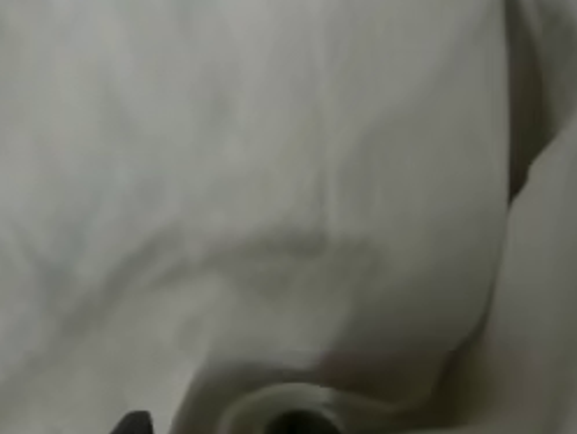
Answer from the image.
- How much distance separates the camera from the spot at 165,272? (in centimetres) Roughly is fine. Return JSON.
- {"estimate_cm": 12}
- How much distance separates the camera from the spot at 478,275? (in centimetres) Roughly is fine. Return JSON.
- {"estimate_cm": 11}
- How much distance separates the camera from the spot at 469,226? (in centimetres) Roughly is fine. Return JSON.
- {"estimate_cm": 11}
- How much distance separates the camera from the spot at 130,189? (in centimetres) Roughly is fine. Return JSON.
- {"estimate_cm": 12}
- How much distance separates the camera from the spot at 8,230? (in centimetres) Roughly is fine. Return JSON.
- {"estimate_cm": 12}
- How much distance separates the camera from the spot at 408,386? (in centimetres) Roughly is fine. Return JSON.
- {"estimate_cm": 12}
